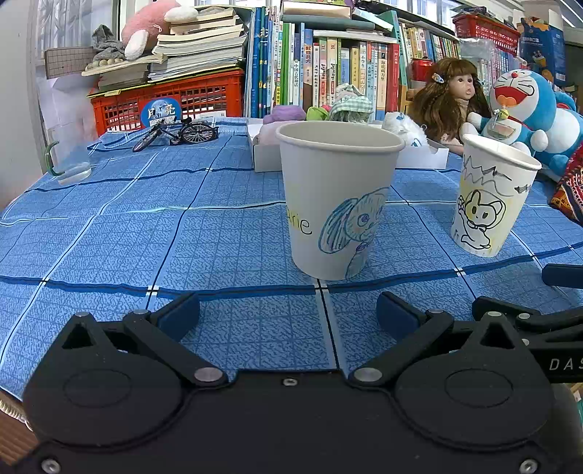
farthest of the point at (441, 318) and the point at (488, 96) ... point at (488, 96)
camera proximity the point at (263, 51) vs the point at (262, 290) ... point at (262, 290)
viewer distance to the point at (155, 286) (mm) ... 161
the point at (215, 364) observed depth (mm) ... 118
